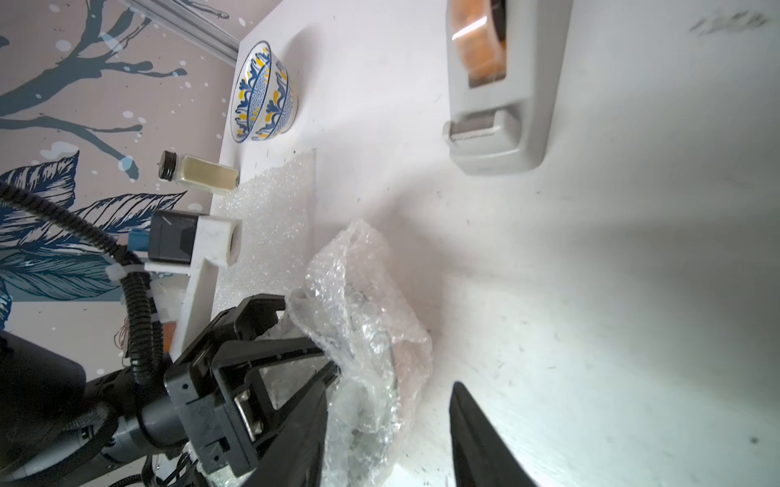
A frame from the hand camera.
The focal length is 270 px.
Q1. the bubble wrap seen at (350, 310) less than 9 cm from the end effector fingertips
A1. yes

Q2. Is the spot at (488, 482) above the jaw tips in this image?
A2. no

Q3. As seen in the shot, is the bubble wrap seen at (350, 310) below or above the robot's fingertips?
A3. above

